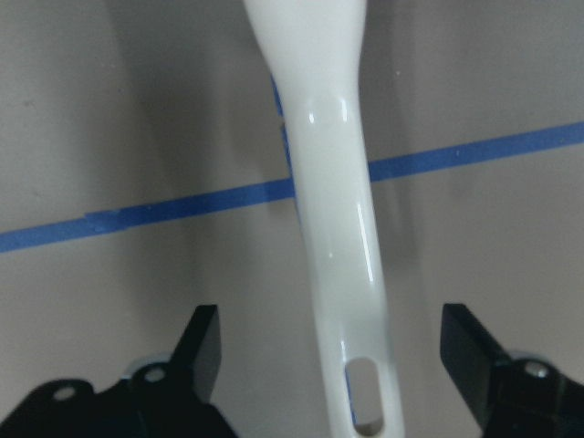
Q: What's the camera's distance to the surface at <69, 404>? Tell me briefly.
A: That's 0.096 m.
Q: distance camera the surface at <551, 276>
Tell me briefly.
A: 0.220 m from the camera.
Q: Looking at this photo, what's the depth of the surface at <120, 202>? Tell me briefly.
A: The depth is 0.197 m.
